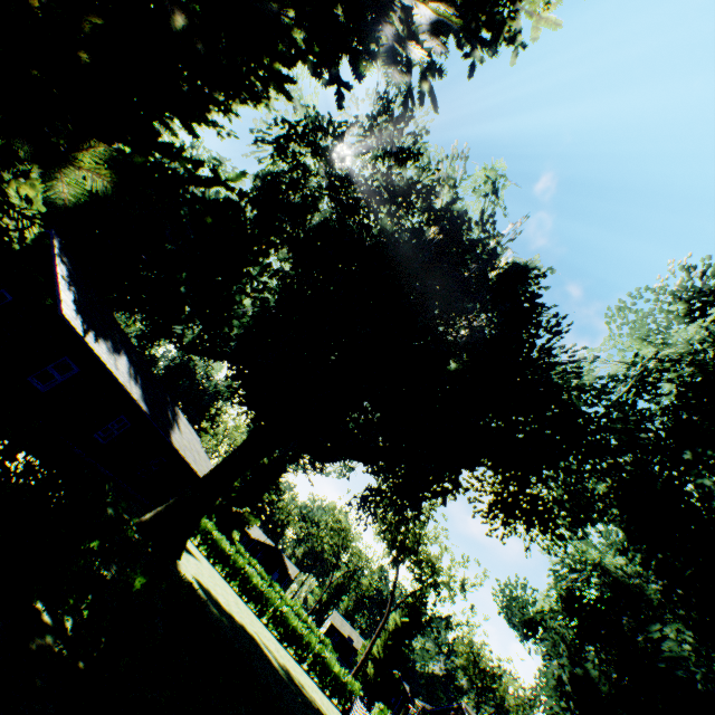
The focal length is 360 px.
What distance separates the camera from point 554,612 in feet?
92.3

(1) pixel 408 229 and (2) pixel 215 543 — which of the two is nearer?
(1) pixel 408 229

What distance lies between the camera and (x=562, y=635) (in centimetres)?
2602

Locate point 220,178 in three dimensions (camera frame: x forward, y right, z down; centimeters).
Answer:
(524, -201, -263)

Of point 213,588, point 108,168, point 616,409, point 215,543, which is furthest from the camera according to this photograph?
point 215,543

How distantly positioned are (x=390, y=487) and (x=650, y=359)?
692 inches

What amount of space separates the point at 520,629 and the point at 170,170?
4822 centimetres

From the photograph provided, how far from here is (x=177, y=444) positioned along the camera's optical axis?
22875 millimetres

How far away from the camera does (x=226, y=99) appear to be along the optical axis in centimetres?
1156

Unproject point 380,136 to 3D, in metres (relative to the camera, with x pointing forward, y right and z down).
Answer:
(20.39, 1.31, -12.58)

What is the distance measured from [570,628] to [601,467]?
617 inches

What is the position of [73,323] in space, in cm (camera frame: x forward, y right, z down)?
(1408, -1120, -134)

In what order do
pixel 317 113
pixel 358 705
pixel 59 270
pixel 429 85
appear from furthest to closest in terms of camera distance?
pixel 358 705 > pixel 317 113 > pixel 59 270 > pixel 429 85

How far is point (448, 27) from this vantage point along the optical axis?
304 centimetres

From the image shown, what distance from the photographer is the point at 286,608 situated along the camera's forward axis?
29172 millimetres

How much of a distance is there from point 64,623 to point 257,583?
89.8 feet

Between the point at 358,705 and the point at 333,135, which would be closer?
the point at 333,135

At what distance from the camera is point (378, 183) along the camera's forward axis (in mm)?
22156

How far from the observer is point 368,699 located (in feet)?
148

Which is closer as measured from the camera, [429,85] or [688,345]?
[429,85]

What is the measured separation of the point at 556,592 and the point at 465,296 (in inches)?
915

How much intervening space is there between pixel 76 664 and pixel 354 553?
243 ft

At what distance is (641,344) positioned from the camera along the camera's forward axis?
18.6 m
